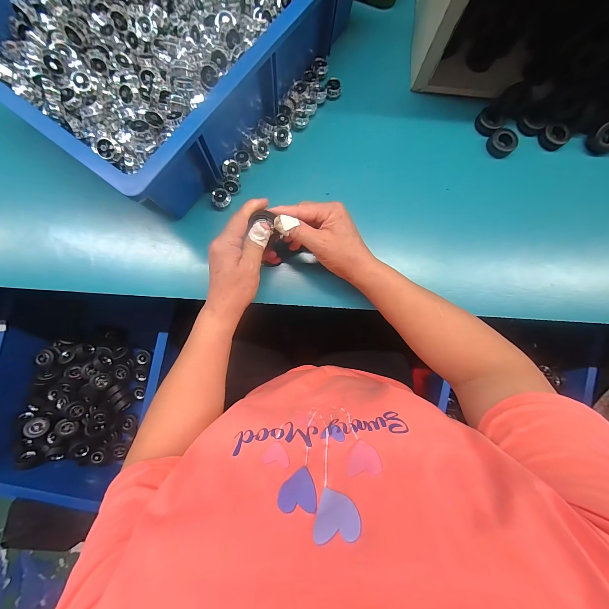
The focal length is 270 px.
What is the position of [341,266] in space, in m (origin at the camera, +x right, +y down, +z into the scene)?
(0.042, -0.043, 0.301)

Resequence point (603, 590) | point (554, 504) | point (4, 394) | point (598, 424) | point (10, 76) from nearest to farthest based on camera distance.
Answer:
point (603, 590), point (554, 504), point (598, 424), point (10, 76), point (4, 394)

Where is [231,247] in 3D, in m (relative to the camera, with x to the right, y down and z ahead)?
(-0.079, -0.062, 0.288)

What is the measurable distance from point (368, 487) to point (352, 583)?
0.051 m

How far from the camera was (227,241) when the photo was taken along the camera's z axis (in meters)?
0.286

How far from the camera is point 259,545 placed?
0.155 meters

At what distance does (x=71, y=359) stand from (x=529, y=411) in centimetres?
74.6

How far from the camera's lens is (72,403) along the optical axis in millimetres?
527

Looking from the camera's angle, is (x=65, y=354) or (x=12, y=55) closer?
(x=12, y=55)

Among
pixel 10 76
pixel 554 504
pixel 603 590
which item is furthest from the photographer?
pixel 10 76

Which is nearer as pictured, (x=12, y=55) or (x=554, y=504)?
(x=554, y=504)

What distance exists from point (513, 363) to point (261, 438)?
26.7cm

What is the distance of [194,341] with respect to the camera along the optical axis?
30.3 centimetres

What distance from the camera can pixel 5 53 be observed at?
0.321m

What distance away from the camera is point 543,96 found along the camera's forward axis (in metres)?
0.418

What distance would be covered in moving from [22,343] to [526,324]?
1022 millimetres

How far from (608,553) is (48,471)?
0.792 m

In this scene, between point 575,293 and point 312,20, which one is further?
point 575,293

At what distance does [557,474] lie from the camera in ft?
0.609

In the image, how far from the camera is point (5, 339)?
0.487m

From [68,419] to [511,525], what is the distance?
69.3 cm

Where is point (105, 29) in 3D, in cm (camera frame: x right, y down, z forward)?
(-25.5, -35.3, 34.2)

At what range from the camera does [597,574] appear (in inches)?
5.20
